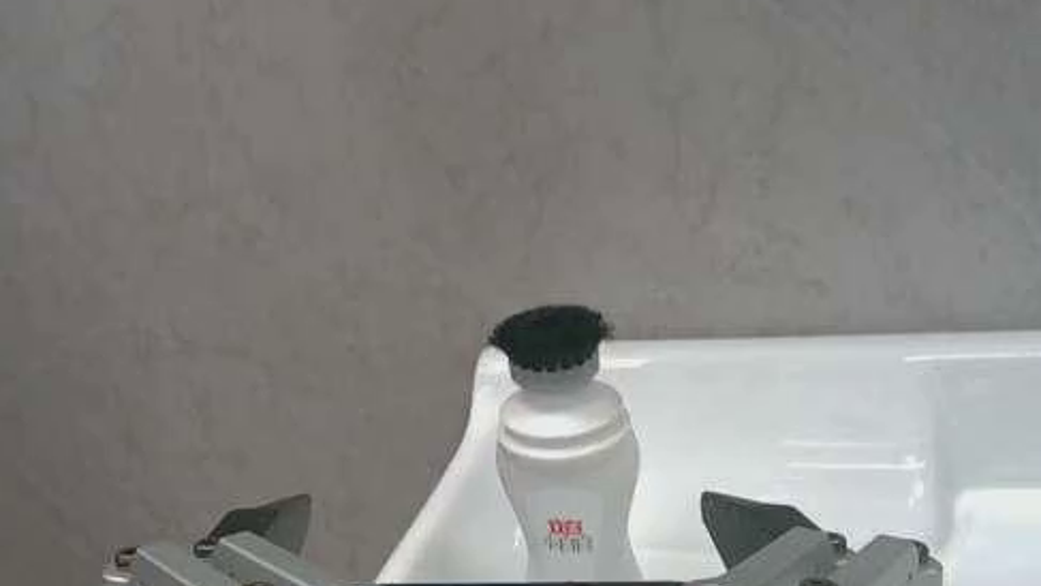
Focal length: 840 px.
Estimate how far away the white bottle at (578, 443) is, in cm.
24.7
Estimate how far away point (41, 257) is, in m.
0.534
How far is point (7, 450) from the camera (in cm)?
60.6
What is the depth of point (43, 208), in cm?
52.0
